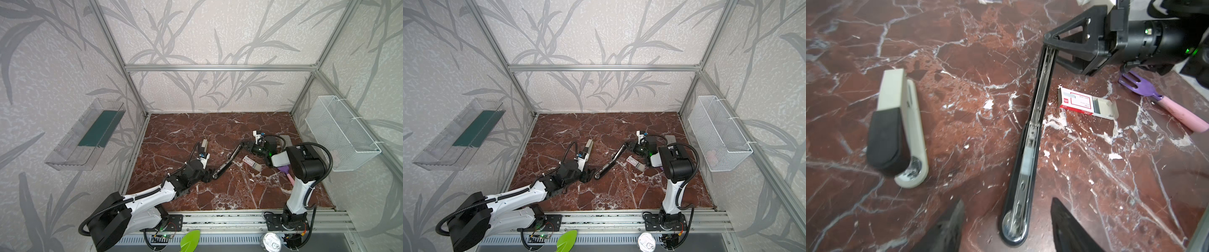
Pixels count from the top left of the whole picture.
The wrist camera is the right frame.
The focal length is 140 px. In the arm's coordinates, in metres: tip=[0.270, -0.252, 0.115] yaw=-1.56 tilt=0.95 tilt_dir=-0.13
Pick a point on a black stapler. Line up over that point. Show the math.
Black stapler: at (1026, 157)
Spot straight below the gripper: (990, 205)
Error right in the picture ≈ 0.044 m
Error up in the picture ≈ 0.054 m
Picture right, in the arm's axes = (cos(yaw), sin(yaw)) = (cos(-1.56), sin(-1.56)) = (0.011, -1.000)
Picture up, in the arm's axes = (-sin(yaw), cos(yaw)) = (1.000, 0.011)
Move = error right × picture right + error up × picture up = 0.044 × (0.011, -1.000) + 0.054 × (1.000, 0.011) = (0.054, -0.043) m
Goal = tip + move = (0.270, -0.252) + (0.054, -0.043) = (0.324, -0.295) m
Length of the move = √(0.054² + (-0.043)²) = 0.069 m
Lined up to begin with (within 0.02 m)? 0.069 ≥ 0.02, so no
